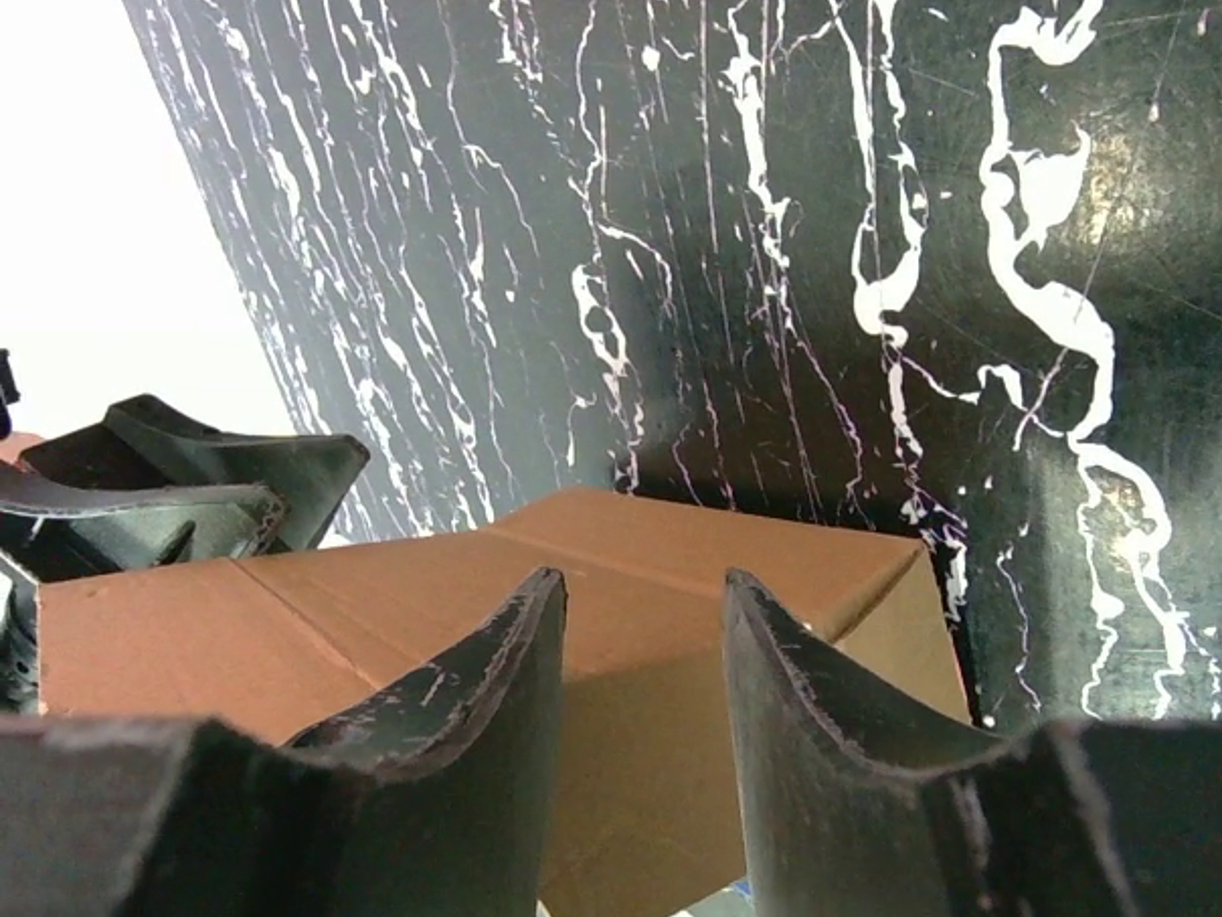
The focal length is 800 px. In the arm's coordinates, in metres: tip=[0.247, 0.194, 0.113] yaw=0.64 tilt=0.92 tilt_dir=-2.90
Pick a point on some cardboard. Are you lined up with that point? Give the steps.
Cardboard: pixel (276, 618)
Spot straight below the gripper: (949, 427)
Offset right in the image ≈ -0.093 m
Offset up in the image ≈ -0.042 m
Image right, in the arm's axes = (cos(yaw), sin(yaw)) = (cos(0.64), sin(0.64)) = (0.802, 0.597)
Image up, in the arm's axes = (-sin(yaw), cos(yaw)) = (-0.597, 0.802)
Move = offset right × image right + offset up × image up = -0.093 × (0.802, 0.597) + (-0.042) × (-0.597, 0.802) = (-0.050, -0.089) m
Target = tip + move = (0.247, 0.194) + (-0.050, -0.089) = (0.197, 0.105) m
Distance to move = √((-0.050)² + (-0.089)²) = 0.102 m
Lined up (within 0.02 m)? 0.102 ≥ 0.02, so no
